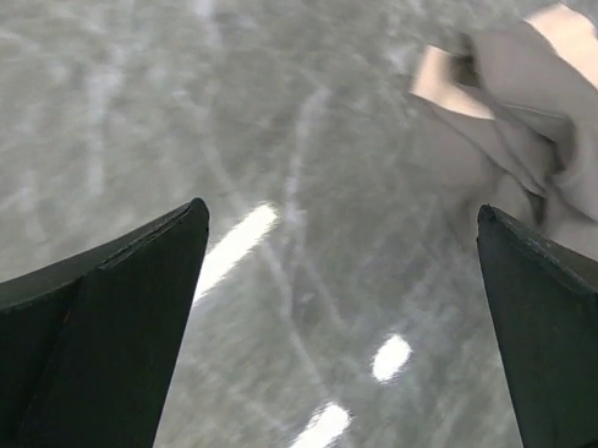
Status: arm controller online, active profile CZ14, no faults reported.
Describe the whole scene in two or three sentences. A crumpled grey cloth with pale beige parts lies at the upper right on a shiny grey-green surface with lighter marble-like veins. Bright patches of reflected light show on the surface. Dark gripper fingers reach in from the left and right edges.
Give the horizontal offset in the image from the fingertips to the spot at 544,119. A rough figure will do. Right 13 cm.
What's the camera's distance to the spot at 544,119? A rough figure will do. 33 cm.
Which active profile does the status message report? CZ14
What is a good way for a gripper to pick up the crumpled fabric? Pinch a raised fold and lift gently.
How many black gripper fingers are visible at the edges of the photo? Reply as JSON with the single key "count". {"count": 2}
